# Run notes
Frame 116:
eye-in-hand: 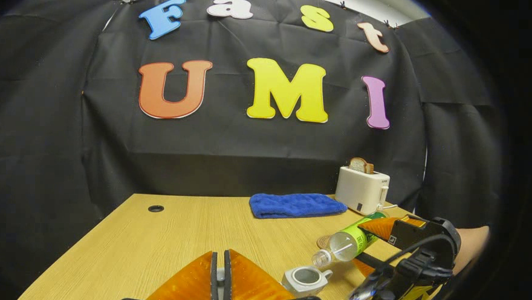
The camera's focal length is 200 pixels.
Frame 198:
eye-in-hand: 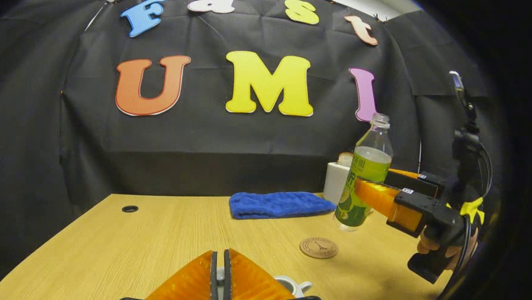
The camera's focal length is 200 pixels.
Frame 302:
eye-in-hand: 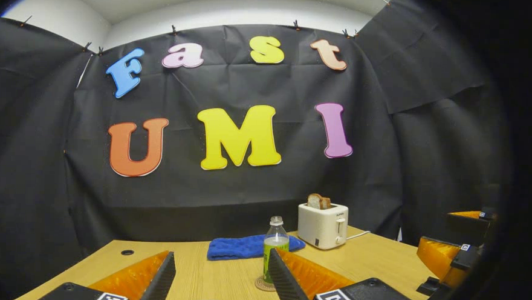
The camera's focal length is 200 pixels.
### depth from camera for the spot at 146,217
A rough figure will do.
62 centimeters

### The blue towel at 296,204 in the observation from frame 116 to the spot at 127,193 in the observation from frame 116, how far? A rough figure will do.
65 centimeters

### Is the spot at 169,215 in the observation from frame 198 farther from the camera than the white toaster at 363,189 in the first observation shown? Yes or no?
no

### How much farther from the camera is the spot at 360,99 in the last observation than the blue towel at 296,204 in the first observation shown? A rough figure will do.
32 centimeters

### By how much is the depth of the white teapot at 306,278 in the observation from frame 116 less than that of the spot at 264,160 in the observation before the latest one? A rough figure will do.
46 centimeters

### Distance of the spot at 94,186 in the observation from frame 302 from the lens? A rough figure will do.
58 centimeters

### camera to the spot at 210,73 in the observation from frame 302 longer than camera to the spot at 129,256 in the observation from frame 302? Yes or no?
yes

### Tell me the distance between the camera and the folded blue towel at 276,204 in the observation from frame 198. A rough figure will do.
55 centimeters

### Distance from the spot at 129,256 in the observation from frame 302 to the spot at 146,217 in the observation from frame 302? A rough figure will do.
22 centimeters

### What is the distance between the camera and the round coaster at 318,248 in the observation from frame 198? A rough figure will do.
35 centimeters

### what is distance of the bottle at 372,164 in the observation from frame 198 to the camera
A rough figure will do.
24 centimeters

